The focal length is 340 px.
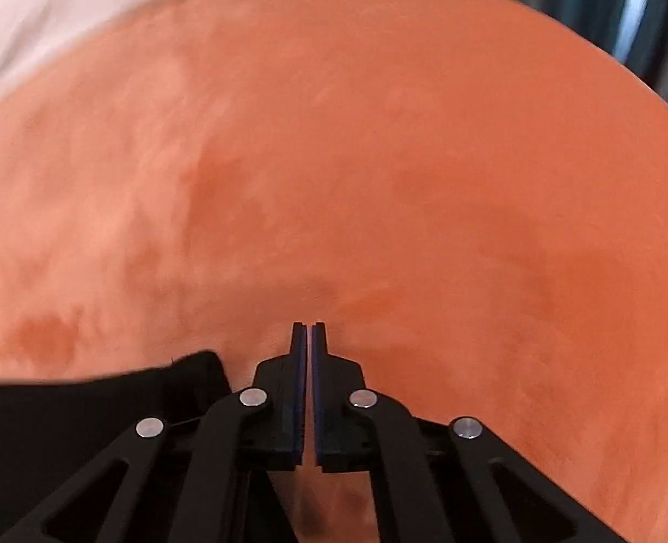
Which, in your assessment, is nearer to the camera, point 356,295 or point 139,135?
point 356,295

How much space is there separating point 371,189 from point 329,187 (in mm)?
24

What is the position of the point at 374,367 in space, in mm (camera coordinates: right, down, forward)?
(17, 41, 137)

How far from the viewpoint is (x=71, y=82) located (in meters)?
0.334

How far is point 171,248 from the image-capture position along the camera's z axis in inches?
6.75

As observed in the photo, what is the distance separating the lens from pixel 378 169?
0.632ft

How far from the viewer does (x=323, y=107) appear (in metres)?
0.228

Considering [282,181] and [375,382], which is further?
[282,181]

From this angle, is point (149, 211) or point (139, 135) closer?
point (149, 211)

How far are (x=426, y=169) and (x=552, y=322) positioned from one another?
4.55 inches

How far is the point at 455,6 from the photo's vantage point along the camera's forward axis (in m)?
0.364

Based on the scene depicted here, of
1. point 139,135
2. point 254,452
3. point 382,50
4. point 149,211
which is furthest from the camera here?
point 382,50

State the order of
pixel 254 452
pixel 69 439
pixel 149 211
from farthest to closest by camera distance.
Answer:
pixel 149 211, pixel 69 439, pixel 254 452

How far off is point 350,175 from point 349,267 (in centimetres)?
6.2

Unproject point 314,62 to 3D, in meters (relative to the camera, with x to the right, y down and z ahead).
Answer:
(-0.015, -0.194, 0.267)

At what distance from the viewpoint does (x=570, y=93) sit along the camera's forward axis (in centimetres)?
24.4

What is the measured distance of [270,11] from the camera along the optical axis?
36.5cm

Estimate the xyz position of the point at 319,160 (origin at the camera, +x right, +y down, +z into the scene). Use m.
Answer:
(-0.009, -0.068, 0.198)

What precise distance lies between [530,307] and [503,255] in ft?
0.103

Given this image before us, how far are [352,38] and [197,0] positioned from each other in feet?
1.496

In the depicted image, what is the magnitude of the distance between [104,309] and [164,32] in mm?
478

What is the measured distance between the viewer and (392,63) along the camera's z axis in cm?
26.0

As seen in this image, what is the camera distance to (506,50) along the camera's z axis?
285 mm
